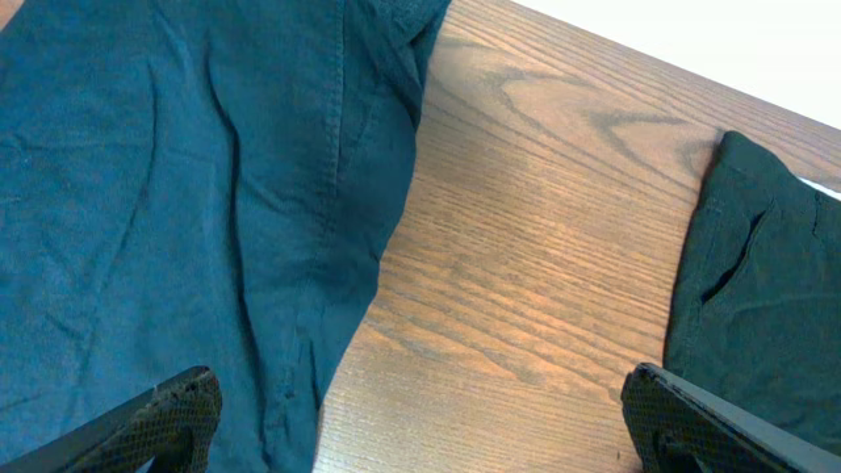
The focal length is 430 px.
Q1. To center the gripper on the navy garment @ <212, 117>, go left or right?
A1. left

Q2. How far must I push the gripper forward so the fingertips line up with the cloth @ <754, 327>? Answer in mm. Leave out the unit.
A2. 240

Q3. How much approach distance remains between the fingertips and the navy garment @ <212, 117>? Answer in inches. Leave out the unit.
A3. 7

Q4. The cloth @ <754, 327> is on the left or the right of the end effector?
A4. right

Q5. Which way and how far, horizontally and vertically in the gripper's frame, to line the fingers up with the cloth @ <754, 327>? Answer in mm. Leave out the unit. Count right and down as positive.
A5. [302, 172]

